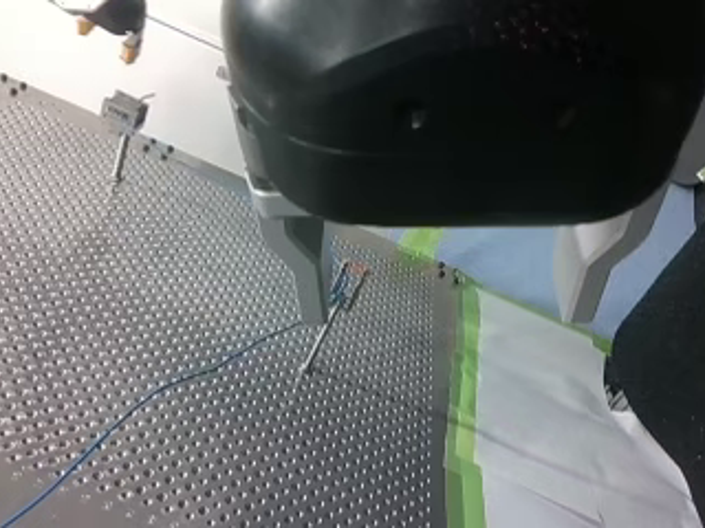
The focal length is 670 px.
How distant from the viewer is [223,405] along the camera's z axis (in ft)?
2.42

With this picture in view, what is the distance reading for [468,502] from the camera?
0.76 metres

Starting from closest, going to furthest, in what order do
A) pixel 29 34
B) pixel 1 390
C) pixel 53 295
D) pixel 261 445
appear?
pixel 1 390
pixel 261 445
pixel 53 295
pixel 29 34

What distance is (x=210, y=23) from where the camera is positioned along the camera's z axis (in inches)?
60.36

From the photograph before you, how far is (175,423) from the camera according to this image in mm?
695

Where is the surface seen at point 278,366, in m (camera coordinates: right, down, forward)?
(-0.090, 0.125, 0.822)

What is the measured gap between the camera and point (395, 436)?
2.629 ft

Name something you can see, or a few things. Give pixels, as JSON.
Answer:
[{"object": "slender clipped post", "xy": [324, 331]}]

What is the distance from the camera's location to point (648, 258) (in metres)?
1.40

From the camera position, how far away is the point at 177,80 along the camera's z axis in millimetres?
1360

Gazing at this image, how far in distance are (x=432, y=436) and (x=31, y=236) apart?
54.6cm

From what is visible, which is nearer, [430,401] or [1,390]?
[1,390]

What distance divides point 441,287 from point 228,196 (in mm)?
381

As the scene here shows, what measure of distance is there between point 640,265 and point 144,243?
1000 mm

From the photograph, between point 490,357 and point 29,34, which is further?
point 29,34

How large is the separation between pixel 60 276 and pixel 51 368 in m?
0.15

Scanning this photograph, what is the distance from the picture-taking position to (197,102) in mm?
1318

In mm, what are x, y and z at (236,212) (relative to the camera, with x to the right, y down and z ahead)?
(-180, -80, 1060)
